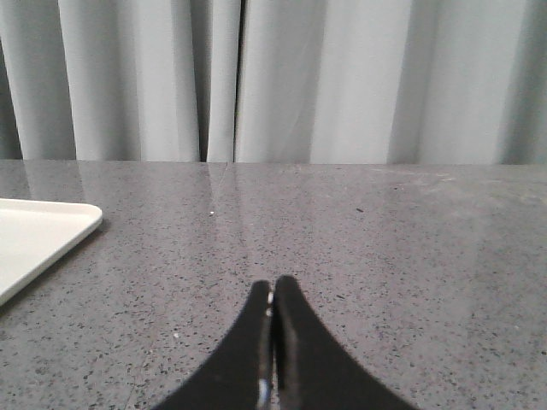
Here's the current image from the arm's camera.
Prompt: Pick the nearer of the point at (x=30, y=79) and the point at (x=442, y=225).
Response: The point at (x=442, y=225)

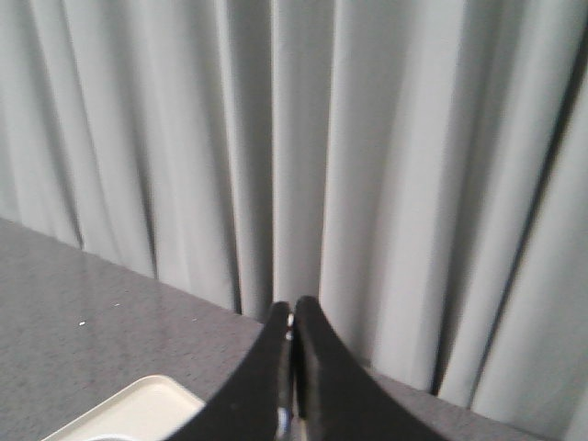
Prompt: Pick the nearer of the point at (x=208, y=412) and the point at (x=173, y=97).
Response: The point at (x=208, y=412)

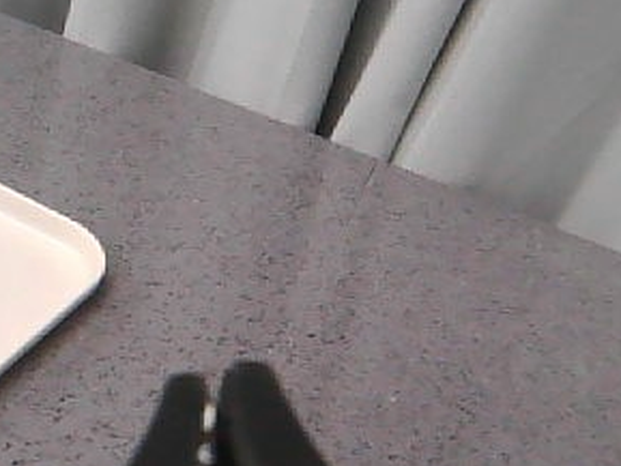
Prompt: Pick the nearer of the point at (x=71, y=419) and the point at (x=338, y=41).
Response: The point at (x=71, y=419)

